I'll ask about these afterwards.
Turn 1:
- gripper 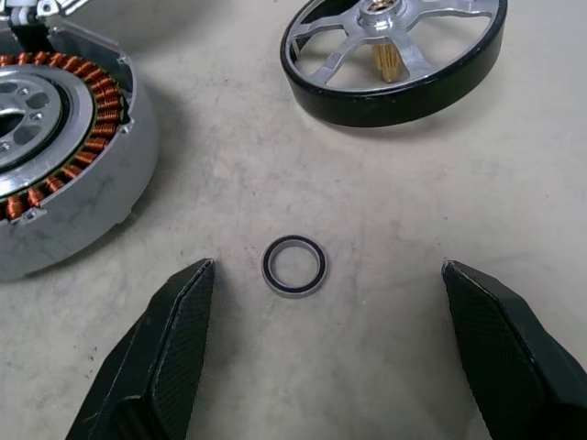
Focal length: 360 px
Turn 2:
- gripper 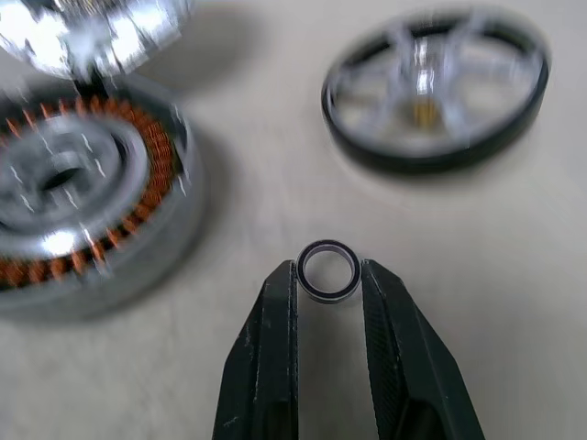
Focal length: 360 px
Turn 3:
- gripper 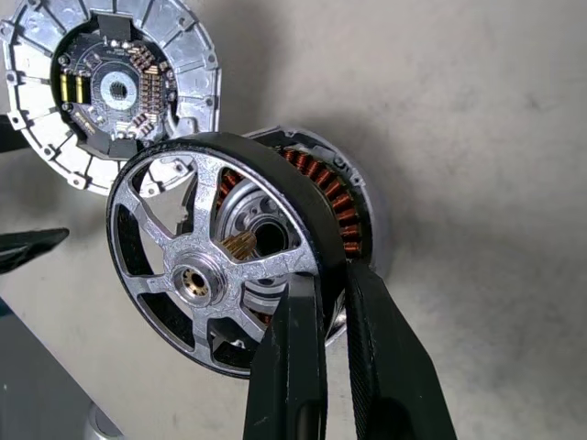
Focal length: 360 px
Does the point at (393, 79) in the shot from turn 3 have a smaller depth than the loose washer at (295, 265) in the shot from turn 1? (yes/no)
No.
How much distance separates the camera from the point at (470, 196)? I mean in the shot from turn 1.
Around 11.7 centimetres.
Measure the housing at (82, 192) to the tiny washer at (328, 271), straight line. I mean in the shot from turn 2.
Around 8.3 centimetres.
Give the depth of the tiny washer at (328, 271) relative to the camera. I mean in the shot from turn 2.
Around 11.4 centimetres.
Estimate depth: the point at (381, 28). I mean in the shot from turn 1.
Around 12.7 centimetres.
